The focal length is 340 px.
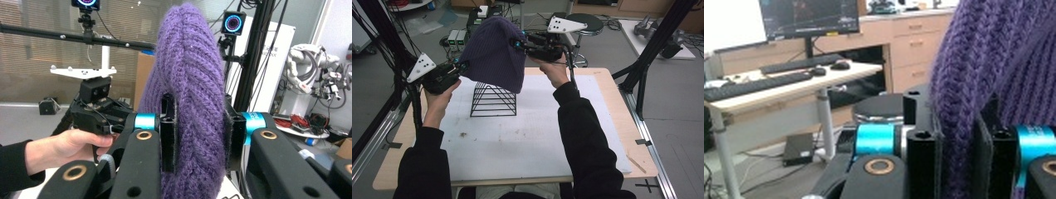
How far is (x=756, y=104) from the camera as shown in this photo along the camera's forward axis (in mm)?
1323

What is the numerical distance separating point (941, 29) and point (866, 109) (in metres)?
2.087

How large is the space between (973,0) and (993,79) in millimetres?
22

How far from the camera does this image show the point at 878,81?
3.066 m

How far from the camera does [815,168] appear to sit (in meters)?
2.190

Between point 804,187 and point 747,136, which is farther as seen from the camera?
point 804,187

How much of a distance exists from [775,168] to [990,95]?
230.1cm

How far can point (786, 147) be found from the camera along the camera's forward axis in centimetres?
239.7

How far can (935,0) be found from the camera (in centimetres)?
351.5

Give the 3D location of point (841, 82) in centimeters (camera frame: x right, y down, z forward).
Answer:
(-16.7, -7.6, 158.0)

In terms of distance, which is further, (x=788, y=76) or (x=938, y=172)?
(x=788, y=76)

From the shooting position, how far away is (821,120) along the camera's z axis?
203.8 centimetres

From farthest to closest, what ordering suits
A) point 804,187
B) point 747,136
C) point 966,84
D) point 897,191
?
1. point 804,187
2. point 747,136
3. point 966,84
4. point 897,191

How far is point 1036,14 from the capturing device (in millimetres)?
90

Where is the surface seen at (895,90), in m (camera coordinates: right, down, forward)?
(0.146, -0.077, 3.018)

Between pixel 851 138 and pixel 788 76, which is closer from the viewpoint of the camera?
pixel 851 138

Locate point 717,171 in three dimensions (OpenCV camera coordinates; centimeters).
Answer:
(-100.9, 44.9, 224.8)

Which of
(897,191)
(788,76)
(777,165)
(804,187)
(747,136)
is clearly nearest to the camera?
(897,191)

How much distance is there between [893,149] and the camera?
8.7 cm

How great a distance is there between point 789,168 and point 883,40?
1.256 m

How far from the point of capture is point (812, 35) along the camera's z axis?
187.9 centimetres

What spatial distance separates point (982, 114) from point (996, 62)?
0.57 inches

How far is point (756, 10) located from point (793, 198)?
0.978 meters
